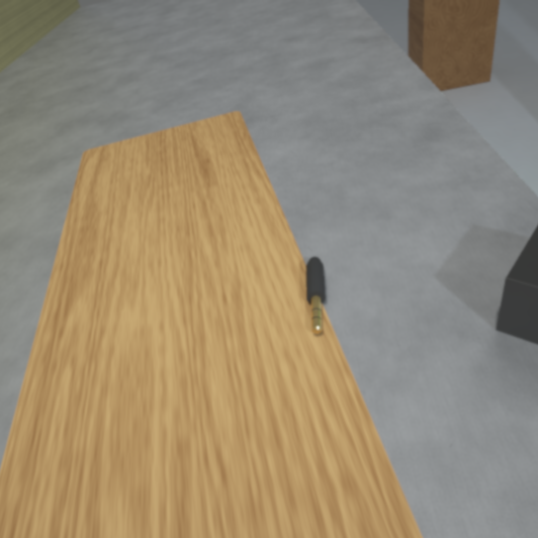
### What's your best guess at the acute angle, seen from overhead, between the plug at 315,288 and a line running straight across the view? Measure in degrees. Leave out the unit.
87

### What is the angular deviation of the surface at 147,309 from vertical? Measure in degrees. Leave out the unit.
90

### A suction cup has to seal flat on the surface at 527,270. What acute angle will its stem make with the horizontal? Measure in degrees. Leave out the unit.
90

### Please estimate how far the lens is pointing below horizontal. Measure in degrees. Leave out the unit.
39

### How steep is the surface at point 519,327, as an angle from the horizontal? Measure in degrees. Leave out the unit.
90

